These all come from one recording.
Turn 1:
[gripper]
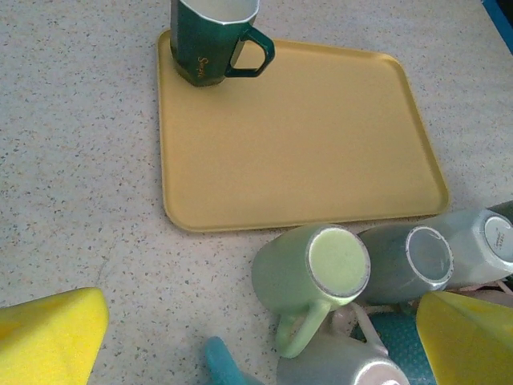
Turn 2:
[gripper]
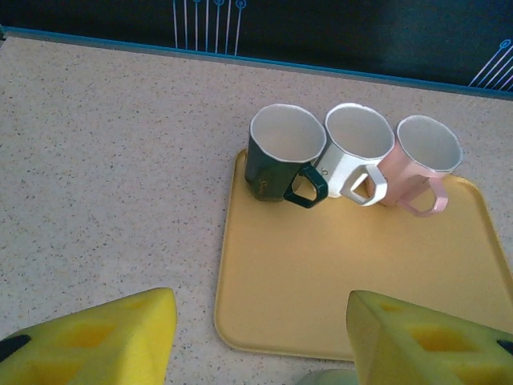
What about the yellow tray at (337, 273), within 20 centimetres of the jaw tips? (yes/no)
no

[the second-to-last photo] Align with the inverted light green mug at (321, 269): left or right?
right

